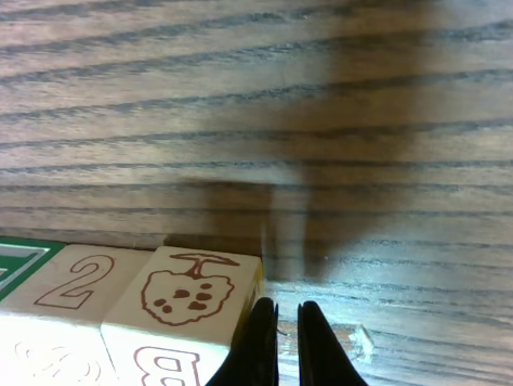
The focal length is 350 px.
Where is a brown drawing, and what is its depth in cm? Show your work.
Location: (185, 297)
Opposite edges: (142, 290), (232, 290)
Size in the image = 232 - 142 = 90 px
True size ~ 2.3 cm
Distance = focal length * true size / size in the image = 350 * 2.3 / 90 = 8.9 cm
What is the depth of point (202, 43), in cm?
7.5
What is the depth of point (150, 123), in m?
0.086
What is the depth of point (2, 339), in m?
0.088
